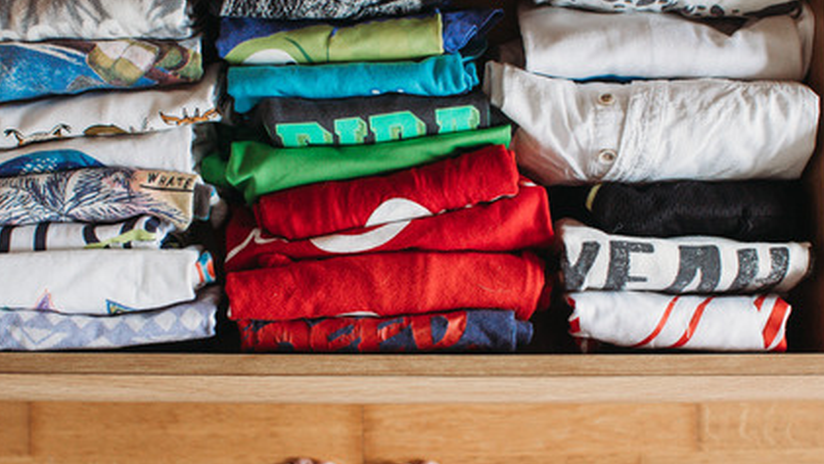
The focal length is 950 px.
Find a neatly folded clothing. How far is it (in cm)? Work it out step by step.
Position in the image: (654, 130)
Edges: (494, 102), (815, 134)
Span in the image = √((815 − 494)² + (134 − 102)²) = 323 px
Actual span ≈ 25.8 cm
Distance from the camera = focal length × actual span / span in the image = 950 × 25.8 / 323 = 75.9 cm
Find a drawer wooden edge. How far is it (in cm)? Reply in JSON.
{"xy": [376, 386], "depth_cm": 76.0}
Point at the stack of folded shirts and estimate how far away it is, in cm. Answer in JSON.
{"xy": [65, 141], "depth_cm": 79.5}
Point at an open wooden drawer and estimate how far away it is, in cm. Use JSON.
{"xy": [386, 374], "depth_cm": 75.7}
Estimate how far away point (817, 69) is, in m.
0.776
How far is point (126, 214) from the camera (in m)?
0.786
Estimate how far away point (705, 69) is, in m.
0.780
